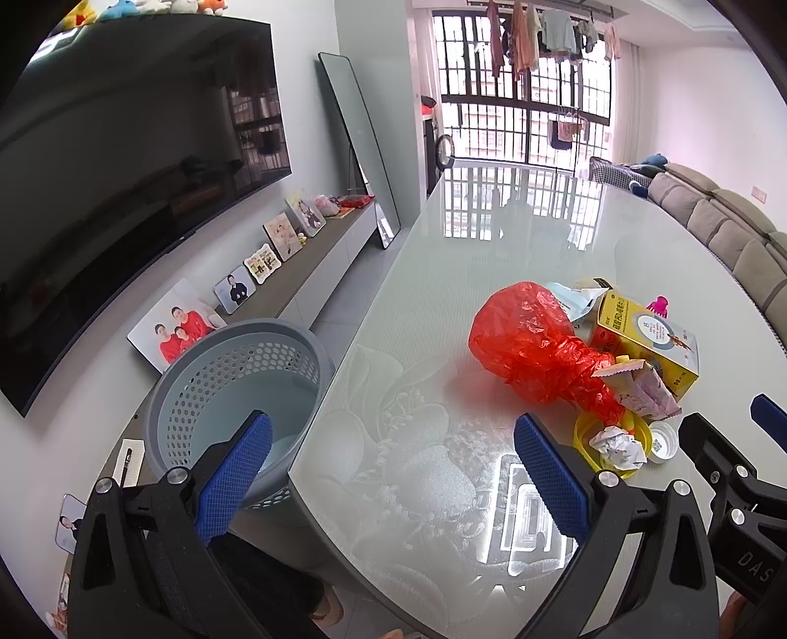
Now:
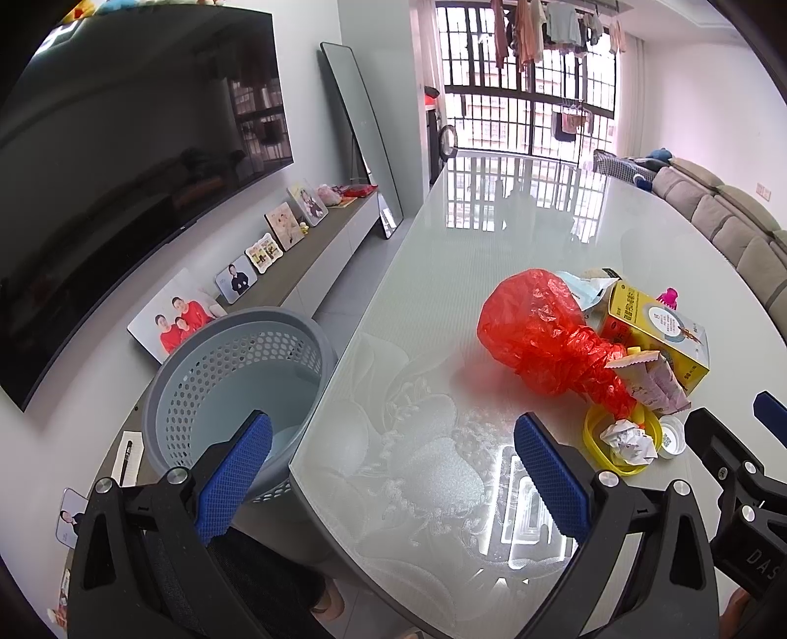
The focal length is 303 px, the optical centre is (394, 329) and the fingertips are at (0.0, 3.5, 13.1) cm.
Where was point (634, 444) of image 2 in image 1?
[623, 449]
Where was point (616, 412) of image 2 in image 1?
[605, 419]
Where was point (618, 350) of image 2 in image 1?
[606, 359]
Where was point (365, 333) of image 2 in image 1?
[361, 345]
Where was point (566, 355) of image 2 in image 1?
[555, 365]
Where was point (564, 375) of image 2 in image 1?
[554, 384]
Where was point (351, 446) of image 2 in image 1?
[347, 453]
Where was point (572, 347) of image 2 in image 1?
[560, 357]
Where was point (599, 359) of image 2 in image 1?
[587, 368]
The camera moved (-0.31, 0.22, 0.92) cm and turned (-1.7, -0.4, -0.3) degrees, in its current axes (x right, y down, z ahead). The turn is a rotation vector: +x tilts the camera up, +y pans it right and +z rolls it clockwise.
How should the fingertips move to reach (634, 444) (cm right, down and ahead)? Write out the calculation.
Match in image 1: (623, 449)
Lens distortion: too large to triangulate
Depth by eye ≈ 15.3 cm
Right of the camera ≈ 17.2 cm
Down from the camera ≈ 8.3 cm
From the fingertips = (right, down, depth) − fingertips = (17.2, 8.3, 15.3) − (0.0, 3.5, 13.1) = (17.2, 4.8, 2.2) cm
Would closing now pinch that exact spot? no
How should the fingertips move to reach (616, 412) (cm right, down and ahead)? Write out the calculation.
Match in image 1: (605, 419)
Lens distortion: too large to triangulate
Depth by eye ≈ 17.5 cm
Right of the camera ≈ 16.7 cm
Down from the camera ≈ 6.3 cm
From the fingertips = (right, down, depth) − fingertips = (16.7, 6.3, 17.5) − (0.0, 3.5, 13.1) = (16.7, 2.8, 4.4) cm
Would closing now pinch that exact spot? no
